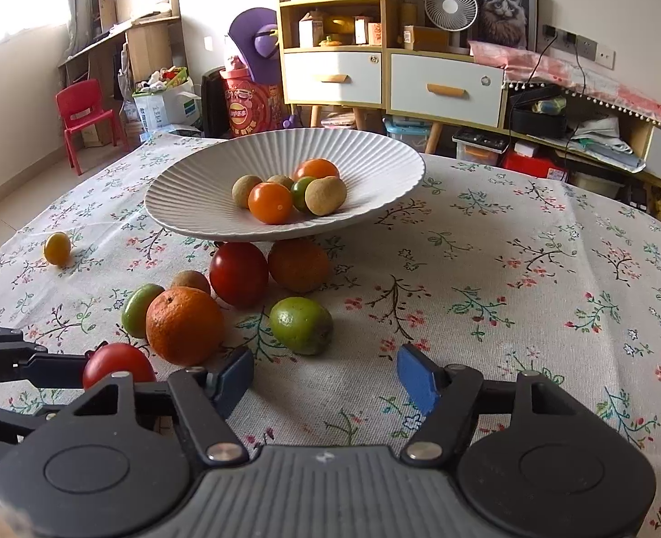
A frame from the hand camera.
how far the surface at (x=415, y=220) from the green fruit located at (x=301, y=324)
(in millimetres) -> 144 millimetres
How much more depth does the surface at (x=301, y=38) have than the green fruit located at (x=301, y=324), in millimetres? -> 832 millimetres
Is the separation between the surface at (x=222, y=42) and the camera under 580 millimetres? (yes/no) -> no
